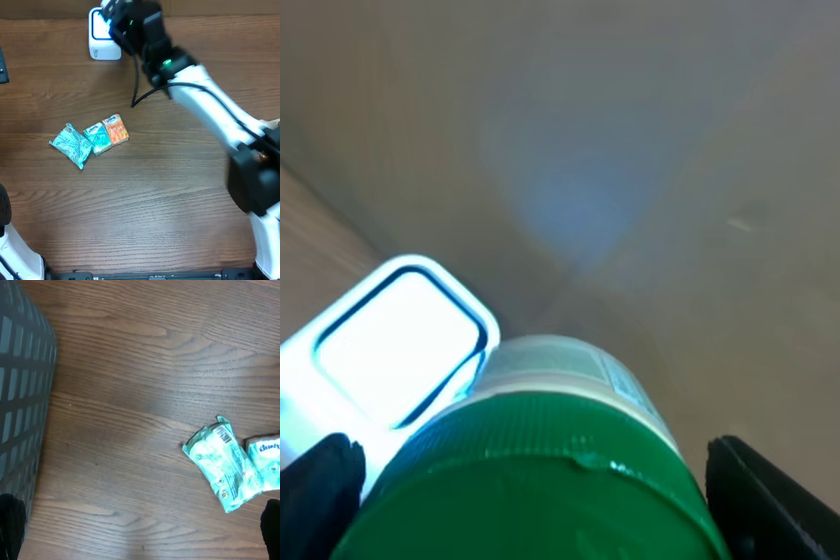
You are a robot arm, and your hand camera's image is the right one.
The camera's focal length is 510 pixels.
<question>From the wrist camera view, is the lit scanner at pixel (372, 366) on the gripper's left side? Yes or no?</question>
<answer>yes</answer>
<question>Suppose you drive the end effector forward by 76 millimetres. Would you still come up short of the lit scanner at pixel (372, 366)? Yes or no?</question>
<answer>yes</answer>
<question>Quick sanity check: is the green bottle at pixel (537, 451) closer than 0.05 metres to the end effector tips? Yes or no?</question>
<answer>yes</answer>
